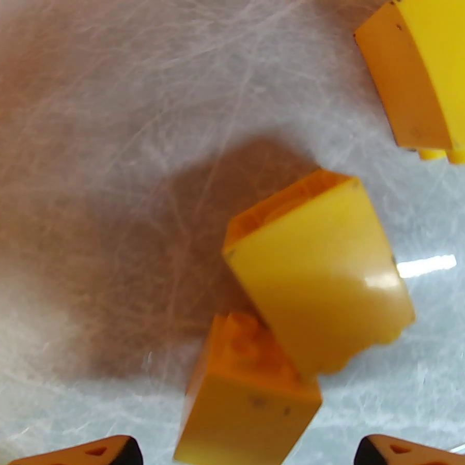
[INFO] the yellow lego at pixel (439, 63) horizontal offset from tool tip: 2 inches right
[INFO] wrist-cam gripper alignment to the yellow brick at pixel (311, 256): 1 inch right; 2 inches up
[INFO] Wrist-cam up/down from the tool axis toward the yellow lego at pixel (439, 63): up
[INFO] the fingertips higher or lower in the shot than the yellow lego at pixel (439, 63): lower
